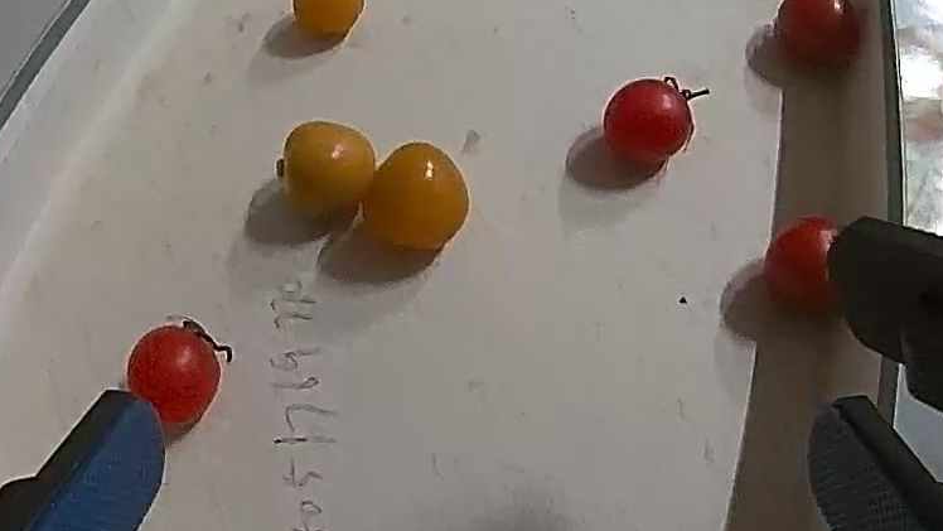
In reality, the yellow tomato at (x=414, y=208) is 2.1 centimeters wide.
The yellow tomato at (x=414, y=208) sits 16.1 centimeters from the camera.
